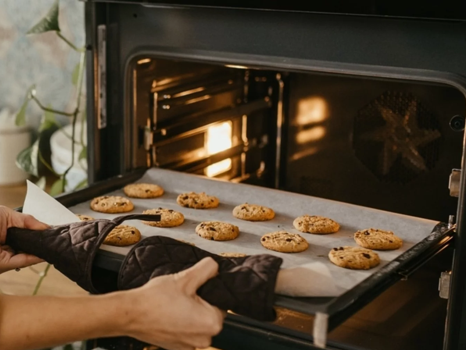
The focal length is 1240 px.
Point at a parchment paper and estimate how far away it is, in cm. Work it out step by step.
Position in the image: (287, 208)
Edge pixels: (48, 221), (423, 238)
Size in the image = sqrt((423 - 48)^2 + (238 - 221)^2) = 375 px
Actual size ≈ 49.8 cm
Distance from the camera = focal length * actual size / size in the image = 1240 * 49.8 / 375 = 164.7 cm
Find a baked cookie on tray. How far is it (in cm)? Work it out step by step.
Position in the image: (378, 239)
Edge pixels: (355, 236), (403, 243)
Size in the image = sqrt((403 - 355)^2 + (243 - 236)^2) = 49 px
Actual size ≈ 6.1 cm
Distance from the camera = focal length * actual size / size in the image = 1240 * 6.1 / 49 = 154.4 cm
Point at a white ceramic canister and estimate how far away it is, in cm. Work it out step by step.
Position in the image: (4, 148)
Edge pixels: (3, 109), (4, 184)
Size in the image = sqrt((4 - 3)^2 + (184 - 109)^2) = 75 px
Actual size ≈ 14.8 cm
Distance from the camera = focal length * actual size / size in the image = 1240 * 14.8 / 75 = 244.7 cm
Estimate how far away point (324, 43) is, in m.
1.544
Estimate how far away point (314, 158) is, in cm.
184.6
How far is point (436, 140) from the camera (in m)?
1.700
